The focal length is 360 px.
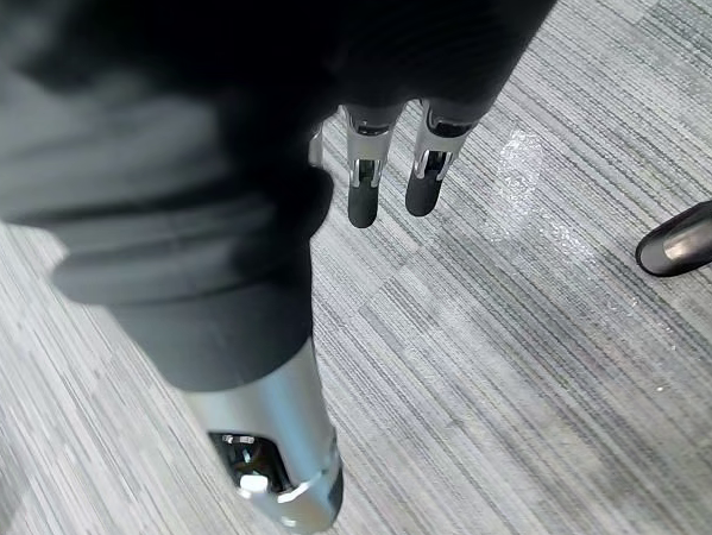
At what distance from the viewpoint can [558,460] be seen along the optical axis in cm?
51.3

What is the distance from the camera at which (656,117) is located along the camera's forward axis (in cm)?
50.4

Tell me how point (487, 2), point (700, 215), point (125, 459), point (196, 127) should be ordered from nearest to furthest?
point (196, 127)
point (487, 2)
point (700, 215)
point (125, 459)

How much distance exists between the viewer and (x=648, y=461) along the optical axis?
48.4 cm

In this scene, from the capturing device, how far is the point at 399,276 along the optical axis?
1.947 feet

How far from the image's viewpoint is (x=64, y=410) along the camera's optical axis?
1.245 m

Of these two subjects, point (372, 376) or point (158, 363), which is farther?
point (372, 376)

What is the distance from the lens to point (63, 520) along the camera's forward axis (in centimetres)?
134.7

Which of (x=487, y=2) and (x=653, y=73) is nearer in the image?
(x=487, y=2)

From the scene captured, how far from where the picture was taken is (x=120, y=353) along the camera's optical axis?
1014 mm

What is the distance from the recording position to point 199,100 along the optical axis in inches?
1.63

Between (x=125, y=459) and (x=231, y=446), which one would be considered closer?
(x=231, y=446)

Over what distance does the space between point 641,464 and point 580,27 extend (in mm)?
614

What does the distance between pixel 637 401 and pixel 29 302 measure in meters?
1.831

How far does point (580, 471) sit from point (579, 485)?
0.021 m

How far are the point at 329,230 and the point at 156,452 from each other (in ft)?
2.804

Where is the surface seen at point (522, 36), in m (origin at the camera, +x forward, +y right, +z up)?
(0.067, 0.030, 0.042)

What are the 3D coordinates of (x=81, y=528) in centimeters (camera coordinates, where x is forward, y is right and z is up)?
(127.4, -106.4, -101.2)

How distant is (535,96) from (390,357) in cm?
46.2

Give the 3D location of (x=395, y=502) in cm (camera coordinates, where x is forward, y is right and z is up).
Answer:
(61.4, 6.7, -41.0)

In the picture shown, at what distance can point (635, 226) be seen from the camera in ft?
1.662

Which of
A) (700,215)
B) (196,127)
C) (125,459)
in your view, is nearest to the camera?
(196,127)

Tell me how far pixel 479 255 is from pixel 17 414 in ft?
6.766
